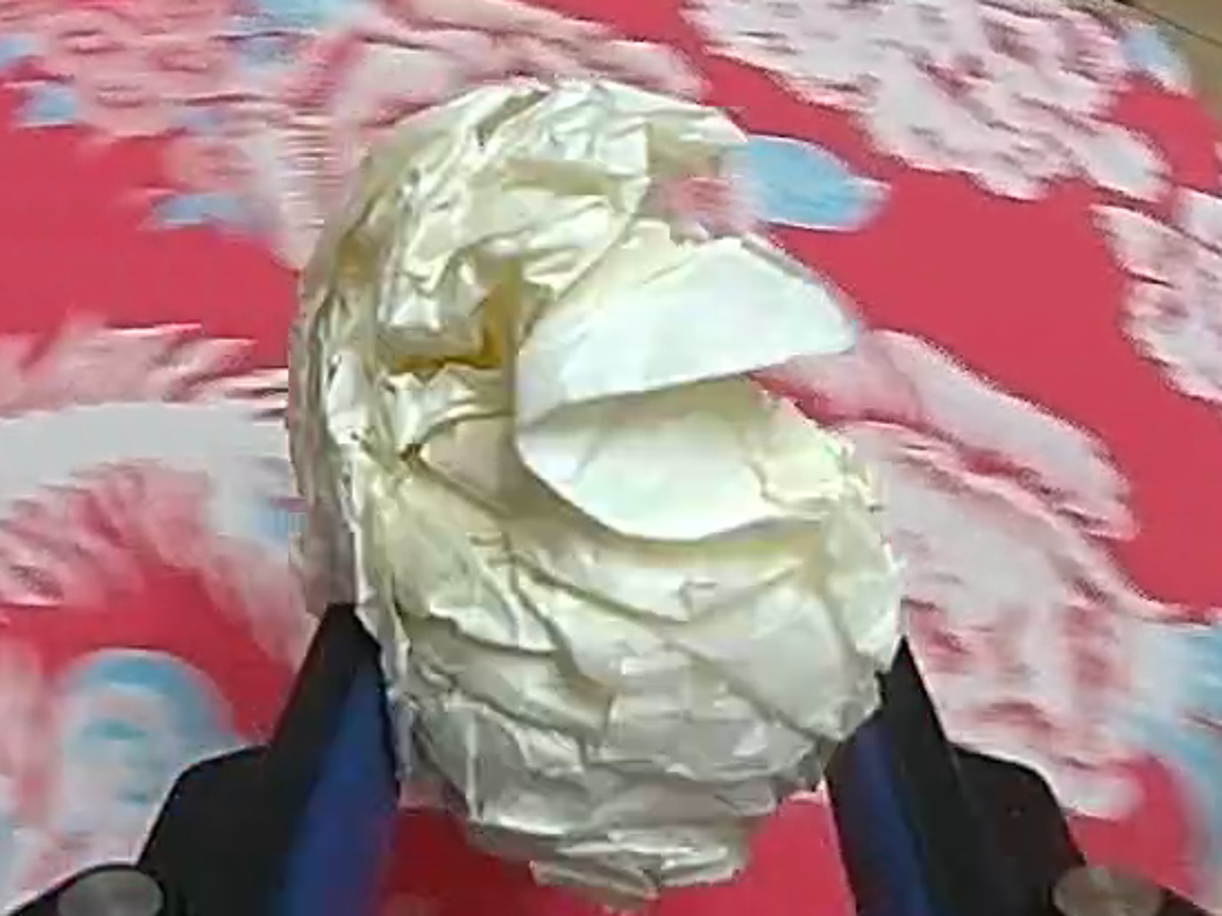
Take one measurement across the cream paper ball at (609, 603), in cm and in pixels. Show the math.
True size ≈ 7.4 cm
Edge pixels: (512, 90), (665, 896)
Size in the image = √((665 − 512)² + (896 − 90)²) = 820 px
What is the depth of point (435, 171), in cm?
12.0
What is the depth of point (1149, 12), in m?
1.81
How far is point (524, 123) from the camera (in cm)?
12.1
